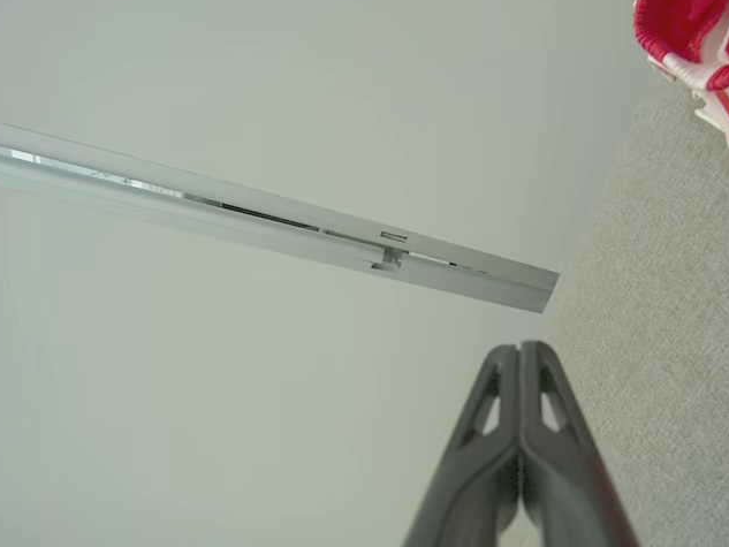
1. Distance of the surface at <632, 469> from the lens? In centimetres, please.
23.9 centimetres.
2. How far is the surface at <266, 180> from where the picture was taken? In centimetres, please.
77.6 centimetres.
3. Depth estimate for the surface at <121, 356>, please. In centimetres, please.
93.7 centimetres.
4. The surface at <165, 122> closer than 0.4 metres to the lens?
No.
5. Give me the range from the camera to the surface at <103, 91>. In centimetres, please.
75.2 centimetres.
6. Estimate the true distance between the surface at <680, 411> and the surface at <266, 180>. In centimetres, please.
63.9 centimetres.
